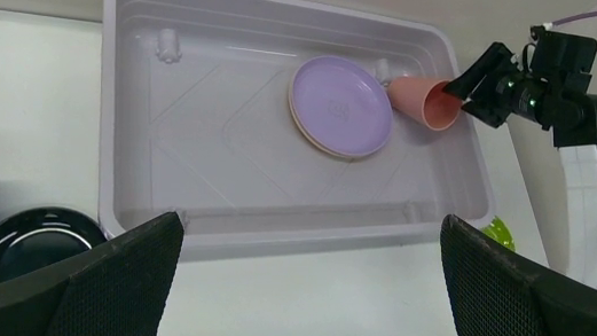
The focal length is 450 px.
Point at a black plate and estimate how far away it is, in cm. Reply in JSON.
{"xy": [42, 236], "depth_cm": 54.6}
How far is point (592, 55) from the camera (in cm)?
56.7
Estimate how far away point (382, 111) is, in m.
0.836
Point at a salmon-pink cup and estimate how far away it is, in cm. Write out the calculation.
Position in the image: (419, 96)
Endpoints: (413, 119), (436, 79)
Apparent size = sqrt((436 - 413)**2 + (119 - 79)**2) = 46 px
Actual size ~ 8.3 cm
Distance = focal length * actual size / apparent size = 450 * 8.3 / 46 = 81.2 cm
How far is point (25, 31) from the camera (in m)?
0.640
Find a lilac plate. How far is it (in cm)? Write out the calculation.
Position in the image: (340, 104)
Endpoints: (297, 73), (385, 142)
Apparent size = sqrt((385 - 297)**2 + (142 - 73)**2) = 112 px
Actual size ~ 19.8 cm
Distance = focal length * actual size / apparent size = 450 * 19.8 / 112 = 79.6 cm
